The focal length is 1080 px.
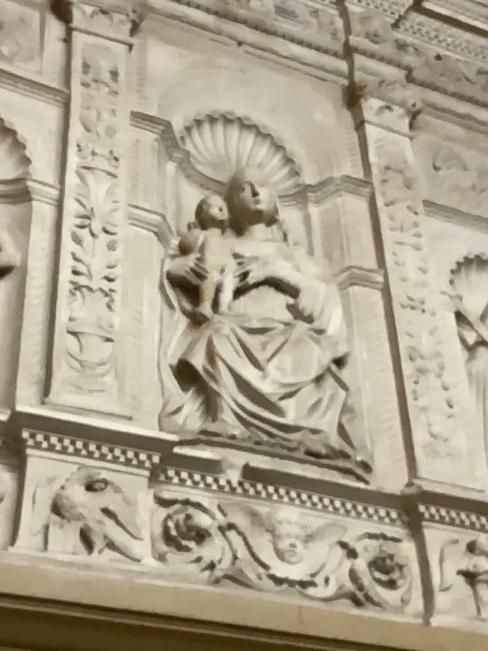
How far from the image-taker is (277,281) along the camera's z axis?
7.87 ft

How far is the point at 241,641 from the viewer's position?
65.9 inches

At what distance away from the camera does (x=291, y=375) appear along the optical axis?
7.35 ft

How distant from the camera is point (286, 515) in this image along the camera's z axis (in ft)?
6.50

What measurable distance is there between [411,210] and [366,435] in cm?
76

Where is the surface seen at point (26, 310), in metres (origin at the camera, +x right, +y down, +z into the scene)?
(-0.42, -0.03, 2.09)

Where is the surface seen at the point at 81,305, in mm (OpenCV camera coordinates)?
(-317, -38, 2109)

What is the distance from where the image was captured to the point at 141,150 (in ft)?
8.11

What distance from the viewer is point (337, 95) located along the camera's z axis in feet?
9.67

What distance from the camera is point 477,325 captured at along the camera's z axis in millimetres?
2611

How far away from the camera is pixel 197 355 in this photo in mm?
2174

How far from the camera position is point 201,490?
1.94m

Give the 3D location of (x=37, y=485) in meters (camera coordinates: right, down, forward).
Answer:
(-0.35, 0.27, 1.79)
